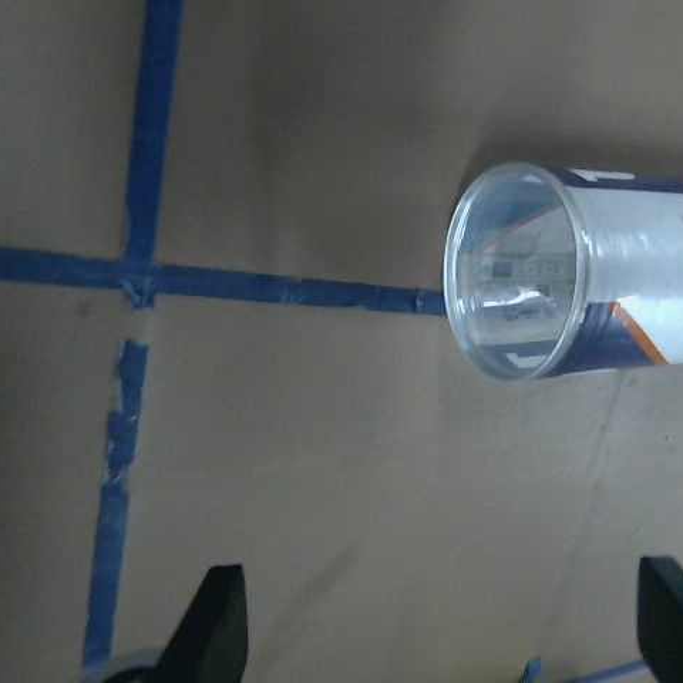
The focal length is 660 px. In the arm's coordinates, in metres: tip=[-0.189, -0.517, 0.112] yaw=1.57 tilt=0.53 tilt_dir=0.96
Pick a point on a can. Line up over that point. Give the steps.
Can: pixel (578, 271)
Where the gripper would land: (294, 395)
Gap right in the picture ≈ 0.070 m
Gap up in the picture ≈ 0.058 m
Picture right, in the arm's axes = (cos(yaw), sin(yaw)) = (cos(1.57), sin(1.57)) = (0.001, 1.000)
Picture up, in the arm's axes = (-sin(yaw), cos(yaw)) = (-1.000, 0.001)
Move = gap right * picture right + gap up * picture up = 0.070 * (0.001, 1.000) + 0.058 * (-1.000, 0.001) = (-0.058, 0.070) m
Goal = tip + move = (-0.189, -0.517) + (-0.058, 0.070) = (-0.247, -0.447) m
Length of the move = sqrt((-0.058)^2 + 0.070^2) = 0.091 m
Lined up before the move (within 0.02 m)? 0.091 >= 0.02, so no
